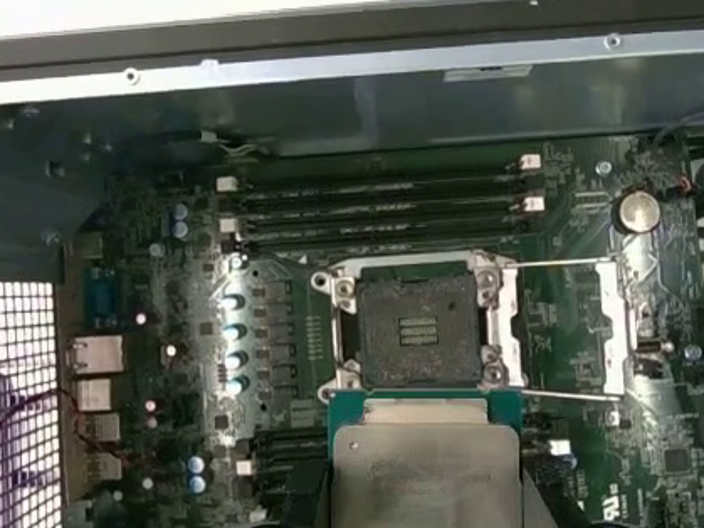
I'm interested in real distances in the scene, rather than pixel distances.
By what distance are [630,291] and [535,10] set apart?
0.19 m

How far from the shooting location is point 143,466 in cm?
33.5

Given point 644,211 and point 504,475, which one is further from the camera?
point 644,211

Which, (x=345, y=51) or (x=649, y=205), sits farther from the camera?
(x=649, y=205)

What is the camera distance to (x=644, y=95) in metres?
0.26

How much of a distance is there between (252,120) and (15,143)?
0.296 feet

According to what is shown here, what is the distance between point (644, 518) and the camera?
1.054ft

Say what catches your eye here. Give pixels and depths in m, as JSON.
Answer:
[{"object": "round coin battery", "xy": [637, 212], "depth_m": 0.320}, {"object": "chip", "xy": [424, 501], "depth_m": 0.156}]

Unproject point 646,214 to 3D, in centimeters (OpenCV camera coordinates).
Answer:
(14.5, -2.4, 32.0)

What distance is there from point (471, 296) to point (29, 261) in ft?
0.65

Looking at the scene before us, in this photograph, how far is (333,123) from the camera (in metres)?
0.29

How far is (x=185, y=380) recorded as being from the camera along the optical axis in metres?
0.34

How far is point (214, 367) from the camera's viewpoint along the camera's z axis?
337 millimetres

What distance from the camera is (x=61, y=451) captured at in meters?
0.30

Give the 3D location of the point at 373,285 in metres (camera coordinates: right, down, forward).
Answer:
(0.011, 0.010, 0.330)

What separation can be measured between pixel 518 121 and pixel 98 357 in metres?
0.22

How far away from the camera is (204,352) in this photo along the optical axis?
1.109ft

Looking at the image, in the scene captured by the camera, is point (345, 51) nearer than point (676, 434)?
Yes
